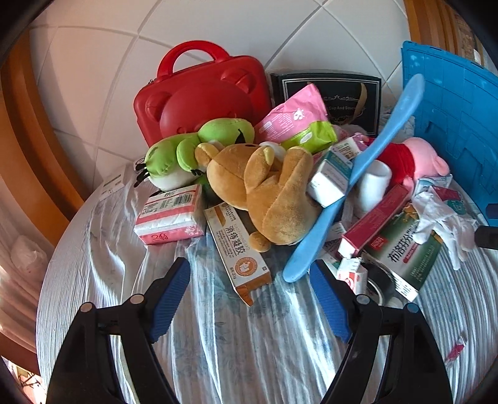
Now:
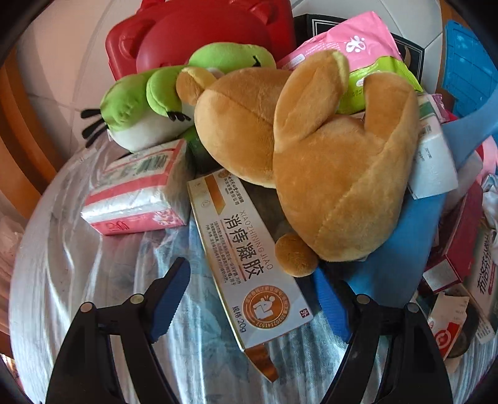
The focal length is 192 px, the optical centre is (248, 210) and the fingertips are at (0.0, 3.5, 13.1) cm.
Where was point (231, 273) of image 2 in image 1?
[229, 253]
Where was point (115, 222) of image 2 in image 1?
[158, 234]
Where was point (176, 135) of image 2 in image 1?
[193, 180]
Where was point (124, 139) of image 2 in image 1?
[160, 182]
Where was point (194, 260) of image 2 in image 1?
[210, 252]
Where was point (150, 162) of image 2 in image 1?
[181, 198]
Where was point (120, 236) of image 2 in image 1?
[160, 244]
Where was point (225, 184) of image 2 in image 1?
[226, 210]
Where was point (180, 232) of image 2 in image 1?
[200, 239]
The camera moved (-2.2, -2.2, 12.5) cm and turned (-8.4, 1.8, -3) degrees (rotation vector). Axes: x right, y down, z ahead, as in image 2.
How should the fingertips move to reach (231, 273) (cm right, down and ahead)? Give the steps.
Same point in image 1: (229, 253)
Lens distortion: small
Corrected for the turn = (229, 253) rotated by (8.4, -1.8, 3) degrees = (222, 223)
Parallax in y = 223 - 273 = -50 px
Pixels from centre = 223 - 210 = 13 px
Depth = (focal length * move down - pixels from centre * move ahead) / parallax = (192 * (-2.2) - 13 * 12.5) / (-50) = (-422.4 - 162.5) / (-50) = -584.9 / (-50) = 11.7 cm
Right of the camera ≈ -1.0 cm
Down from the camera ≈ 4.0 cm
Offset = (right, down, depth) - fingertips = (-1.0, 4.0, 11.7) - (0.0, 3.5, 13.1) = (-1.0, 0.5, -1.4) cm
If I closed now, would that point be between the fingertips? yes
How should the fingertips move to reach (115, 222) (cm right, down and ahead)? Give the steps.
Same point in image 1: (158, 234)
Lens distortion: too large to triangulate
Estimated depth ≈ 15.0 cm
Right of the camera ≈ -12.6 cm
Down from the camera ≈ 1.2 cm
Offset = (right, down, depth) - fingertips = (-12.6, 1.2, 15.0) - (0.0, 3.5, 13.1) = (-12.6, -2.3, 1.9) cm
If I closed now, would that point be between the fingertips? no
